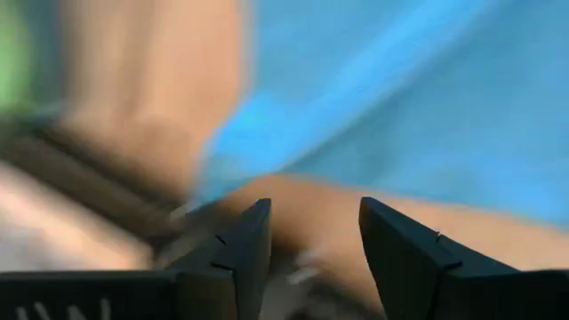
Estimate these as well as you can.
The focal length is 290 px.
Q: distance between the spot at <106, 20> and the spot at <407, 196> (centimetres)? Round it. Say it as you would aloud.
twenty-five centimetres

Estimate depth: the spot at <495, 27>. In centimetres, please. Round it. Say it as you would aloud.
fourteen centimetres

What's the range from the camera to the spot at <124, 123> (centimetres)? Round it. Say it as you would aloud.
twenty-five centimetres

